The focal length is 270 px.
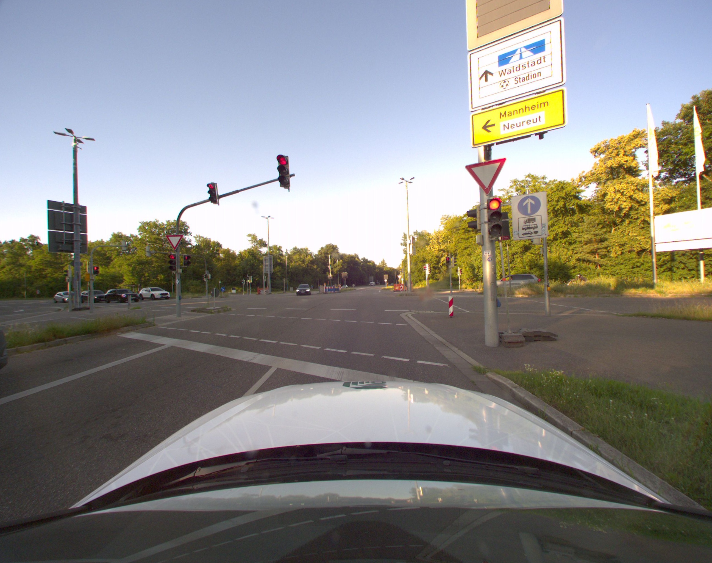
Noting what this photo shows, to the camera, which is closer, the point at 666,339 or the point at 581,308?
the point at 666,339

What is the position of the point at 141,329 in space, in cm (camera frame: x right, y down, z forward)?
(-795, 175, 962)

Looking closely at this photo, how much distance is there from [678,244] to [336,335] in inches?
814

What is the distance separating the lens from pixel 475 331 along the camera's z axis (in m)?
7.37

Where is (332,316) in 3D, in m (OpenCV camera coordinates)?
(-1.24, 1.55, 11.60)

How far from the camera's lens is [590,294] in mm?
15709

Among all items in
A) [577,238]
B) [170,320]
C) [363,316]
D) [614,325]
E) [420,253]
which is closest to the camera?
[614,325]

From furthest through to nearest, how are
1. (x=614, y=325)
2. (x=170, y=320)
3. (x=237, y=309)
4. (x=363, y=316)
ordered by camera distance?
(x=237, y=309), (x=170, y=320), (x=363, y=316), (x=614, y=325)

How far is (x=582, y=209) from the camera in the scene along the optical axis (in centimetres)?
4096

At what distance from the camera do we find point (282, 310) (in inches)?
570

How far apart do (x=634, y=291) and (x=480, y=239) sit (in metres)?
15.6

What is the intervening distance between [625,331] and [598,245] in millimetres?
36708

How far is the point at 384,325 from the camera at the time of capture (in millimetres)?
8985

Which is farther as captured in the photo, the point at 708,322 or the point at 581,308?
the point at 581,308

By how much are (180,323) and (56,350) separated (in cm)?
451

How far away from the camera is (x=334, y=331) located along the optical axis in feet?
26.5

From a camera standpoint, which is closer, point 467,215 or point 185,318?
point 467,215

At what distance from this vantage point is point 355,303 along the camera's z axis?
17.8 metres

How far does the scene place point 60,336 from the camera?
7337 millimetres

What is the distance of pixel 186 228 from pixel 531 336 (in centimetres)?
8342

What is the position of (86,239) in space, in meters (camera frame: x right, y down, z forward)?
(-23.82, -3.43, 23.12)

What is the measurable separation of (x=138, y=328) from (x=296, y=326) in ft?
19.0

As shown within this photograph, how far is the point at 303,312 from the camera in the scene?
1351cm
